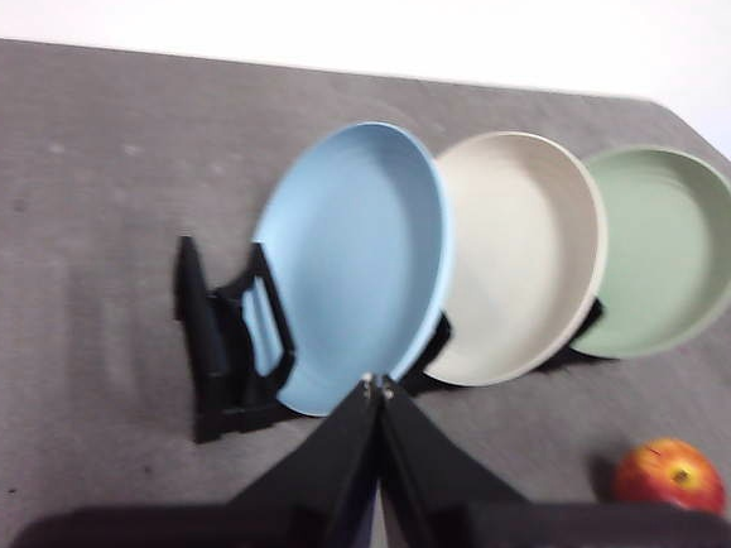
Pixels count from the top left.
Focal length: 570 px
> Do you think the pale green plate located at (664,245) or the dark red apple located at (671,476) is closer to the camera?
Between the dark red apple located at (671,476) and the pale green plate located at (664,245), the nearer to the camera turns out to be the dark red apple.
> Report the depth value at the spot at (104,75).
Seen from the camera, the spot at (104,75) lies at a depth of 639mm.
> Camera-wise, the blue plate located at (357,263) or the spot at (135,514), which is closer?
When the blue plate located at (357,263) and the spot at (135,514) are compared by distance to the camera, the closer is the spot at (135,514).
